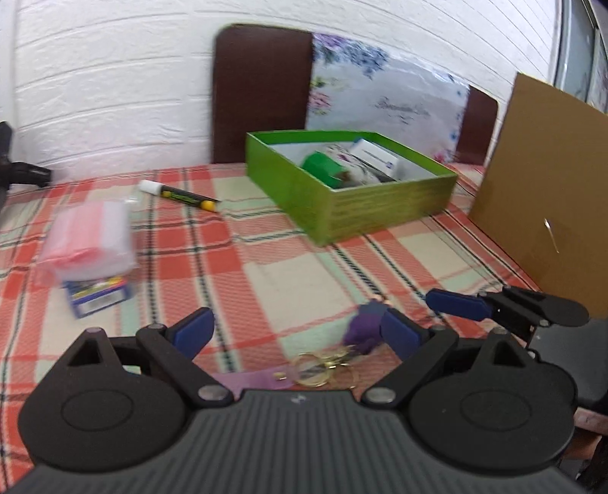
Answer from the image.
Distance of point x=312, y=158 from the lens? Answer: 13.4 inches
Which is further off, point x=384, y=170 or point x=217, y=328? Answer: point x=384, y=170
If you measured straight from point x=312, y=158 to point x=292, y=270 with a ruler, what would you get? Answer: 5.9 inches
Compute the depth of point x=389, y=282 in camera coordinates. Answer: 10.9 inches
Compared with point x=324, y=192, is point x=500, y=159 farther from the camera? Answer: yes
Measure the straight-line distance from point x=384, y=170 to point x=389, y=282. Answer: 7.5 inches
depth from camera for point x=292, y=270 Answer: 10.7 inches
